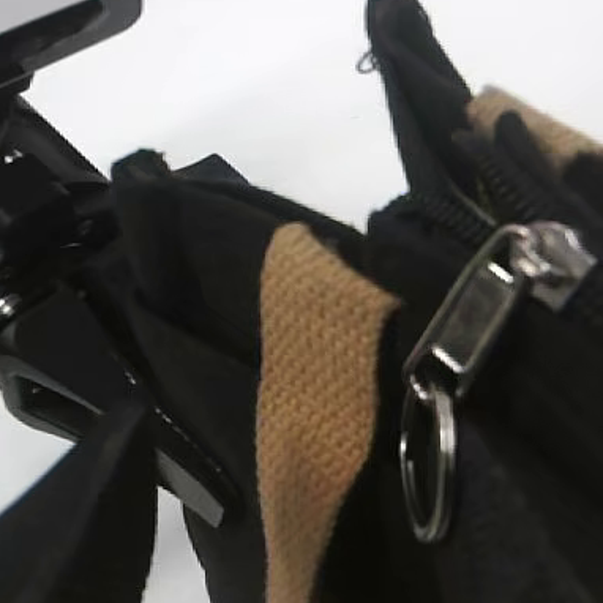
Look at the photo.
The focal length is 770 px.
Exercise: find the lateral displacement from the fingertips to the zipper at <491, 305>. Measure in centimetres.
I'd say 2.7 cm right.
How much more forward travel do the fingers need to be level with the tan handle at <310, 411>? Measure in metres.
0.013 m from the fingertips.
